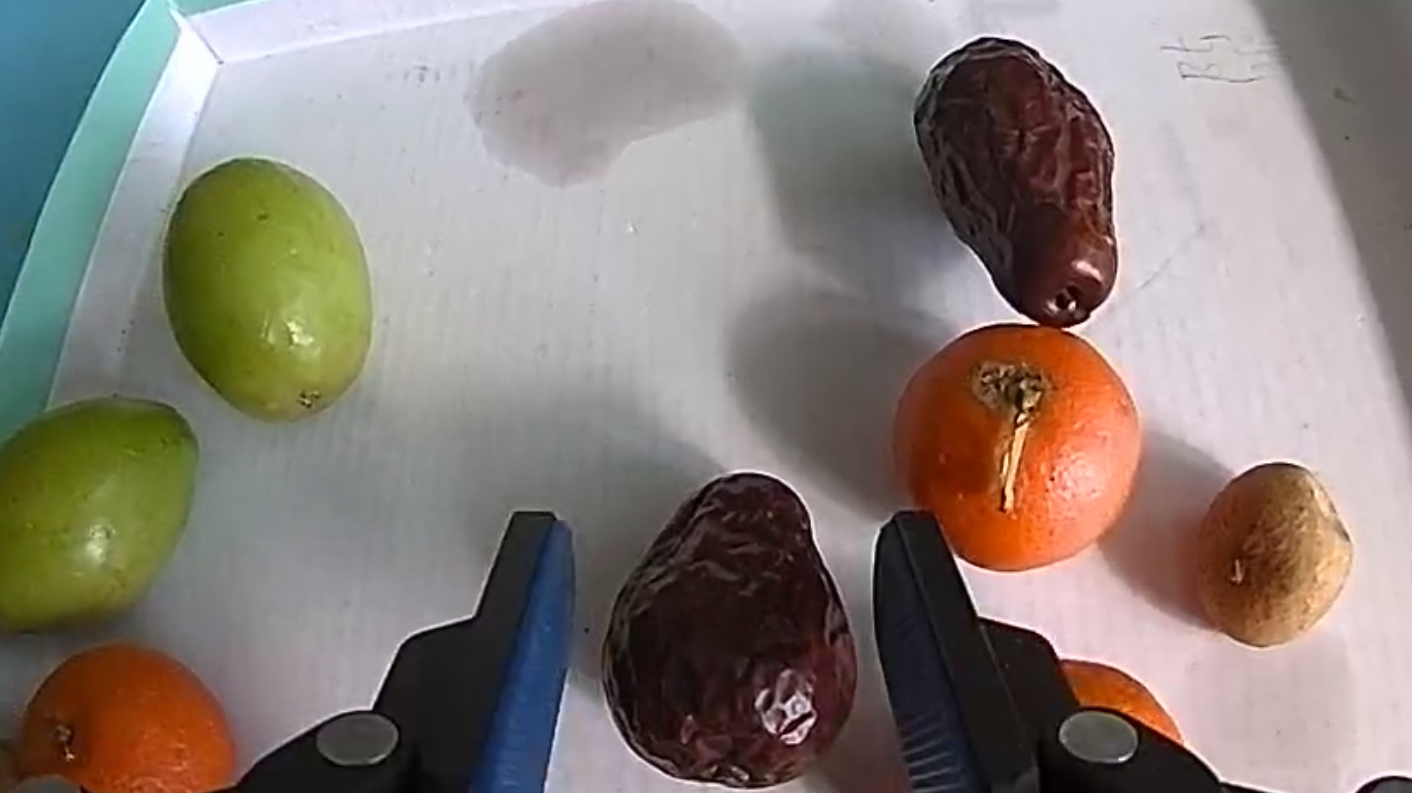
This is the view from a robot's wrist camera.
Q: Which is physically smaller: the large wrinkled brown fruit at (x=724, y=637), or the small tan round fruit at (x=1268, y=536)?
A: small tan round fruit
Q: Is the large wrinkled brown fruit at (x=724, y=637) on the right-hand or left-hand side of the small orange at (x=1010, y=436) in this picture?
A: left
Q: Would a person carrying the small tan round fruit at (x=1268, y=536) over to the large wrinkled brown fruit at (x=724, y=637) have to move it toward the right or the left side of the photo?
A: left
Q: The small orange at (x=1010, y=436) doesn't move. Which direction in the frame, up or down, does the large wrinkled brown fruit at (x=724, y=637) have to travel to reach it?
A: up
